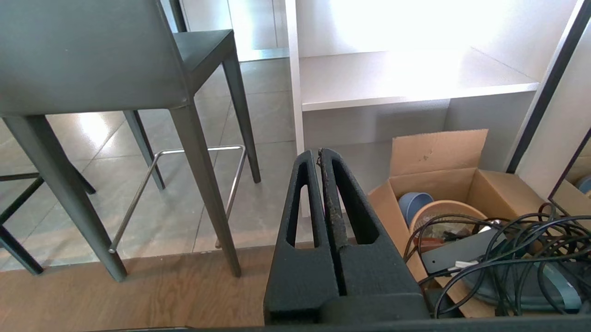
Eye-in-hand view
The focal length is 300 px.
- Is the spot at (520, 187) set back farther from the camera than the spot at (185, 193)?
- nope
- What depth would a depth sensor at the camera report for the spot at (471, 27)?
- about 77.1 cm
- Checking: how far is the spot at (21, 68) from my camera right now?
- about 48.0 cm
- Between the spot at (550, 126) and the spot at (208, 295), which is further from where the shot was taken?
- the spot at (208, 295)
